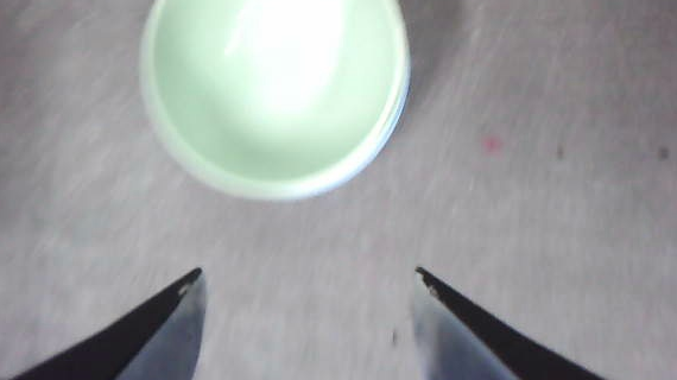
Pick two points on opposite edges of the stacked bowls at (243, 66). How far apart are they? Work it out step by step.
Physical size ≈ 14.1 cm
Endpoints: (142, 87), (406, 34)
Size in pixels = sqrt((406 - 142)^2 + (87 - 34)^2) = 269 px
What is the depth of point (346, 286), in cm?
33.5
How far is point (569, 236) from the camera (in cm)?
30.6
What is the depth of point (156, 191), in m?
0.369
